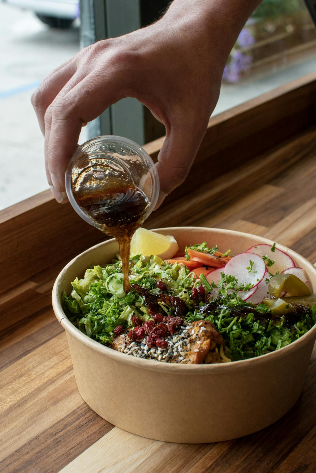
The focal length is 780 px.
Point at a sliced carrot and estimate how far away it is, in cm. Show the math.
Position in the image: (207, 258)
Edge pixels: (187, 253), (226, 262)
Size in pixels = √((226 − 187)² + (262 − 253)²) = 40 px
Physical size ≈ 2.9 cm
Distance = focal length × physical size / size in pixels = 780 × 2.9 / 40 = 56.5 cm
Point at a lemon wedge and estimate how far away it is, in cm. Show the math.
Position in the image: (153, 244)
Edge pixels: (131, 241), (178, 248)
Size in pixels = √((178 − 131)² + (248 − 241)²) = 48 px
Physical size ≈ 3.6 cm
Distance = focal length × physical size / size in pixels = 780 × 3.6 / 48 = 58.5 cm
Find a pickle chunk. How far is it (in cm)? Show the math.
Position in the image: (287, 286)
Edge pixels: (268, 284), (308, 288)
Size in pixels = √((308 − 268)² + (288 − 284)²) = 40 px
Physical size ≈ 2.7 cm
Distance = focal length × physical size / size in pixels = 780 × 2.7 / 40 = 52.6 cm
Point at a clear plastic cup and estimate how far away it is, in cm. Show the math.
Position in the image: (110, 168)
Edge pixels: (65, 172), (156, 169)
Size in pixels = √((156 − 65)² + (172 − 169)²) = 91 px
Physical size ≈ 6.0 cm
Distance = focal length × physical size / size in pixels = 780 × 6.0 / 91 = 51.4 cm
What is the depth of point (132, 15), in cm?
73.2
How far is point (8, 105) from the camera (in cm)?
67.5
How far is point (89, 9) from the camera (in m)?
0.725
